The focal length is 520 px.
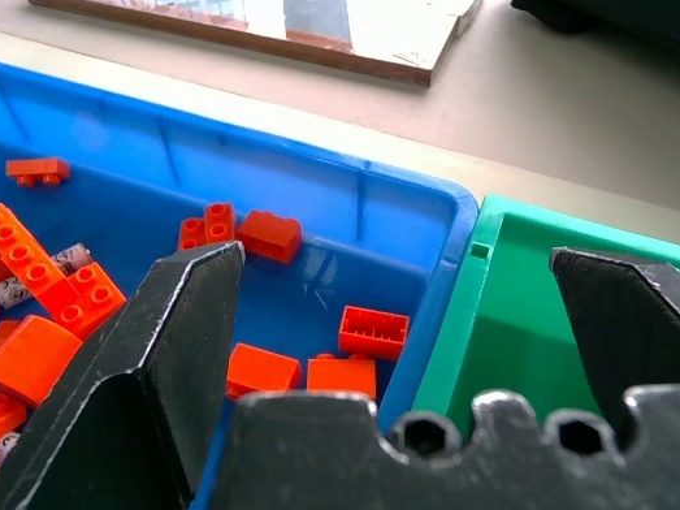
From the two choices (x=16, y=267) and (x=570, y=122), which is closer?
(x=16, y=267)

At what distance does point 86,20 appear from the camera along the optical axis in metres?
0.439

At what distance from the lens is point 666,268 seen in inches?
2.85

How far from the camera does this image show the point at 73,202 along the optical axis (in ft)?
0.979

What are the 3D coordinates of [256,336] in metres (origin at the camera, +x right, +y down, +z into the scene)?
(-0.038, 0.037, 0.238)

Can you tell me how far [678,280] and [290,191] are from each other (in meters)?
0.198

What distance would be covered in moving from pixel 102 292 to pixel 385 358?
13.2cm

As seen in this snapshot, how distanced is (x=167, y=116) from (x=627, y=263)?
22.3 centimetres

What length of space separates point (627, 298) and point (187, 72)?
0.380 meters

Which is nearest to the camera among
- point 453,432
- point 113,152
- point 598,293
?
point 453,432

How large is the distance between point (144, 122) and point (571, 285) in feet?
0.747

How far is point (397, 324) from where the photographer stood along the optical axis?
0.217 meters

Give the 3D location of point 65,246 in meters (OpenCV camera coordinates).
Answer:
(-0.148, -0.005, 0.282)

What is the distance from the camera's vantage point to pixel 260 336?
238 mm

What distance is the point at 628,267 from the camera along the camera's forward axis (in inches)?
2.94

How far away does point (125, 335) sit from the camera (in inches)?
2.51

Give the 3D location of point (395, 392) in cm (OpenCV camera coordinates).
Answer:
(1.7, 4.2, 15.6)

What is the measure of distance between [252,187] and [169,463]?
205mm

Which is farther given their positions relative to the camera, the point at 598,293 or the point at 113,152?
the point at 113,152

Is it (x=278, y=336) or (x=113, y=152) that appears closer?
(x=278, y=336)

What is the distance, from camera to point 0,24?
1.442 feet

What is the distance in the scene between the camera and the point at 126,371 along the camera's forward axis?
5.8 cm

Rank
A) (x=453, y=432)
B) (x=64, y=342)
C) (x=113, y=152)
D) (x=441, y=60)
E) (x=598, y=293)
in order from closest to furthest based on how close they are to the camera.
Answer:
(x=453, y=432) < (x=598, y=293) < (x=64, y=342) < (x=113, y=152) < (x=441, y=60)
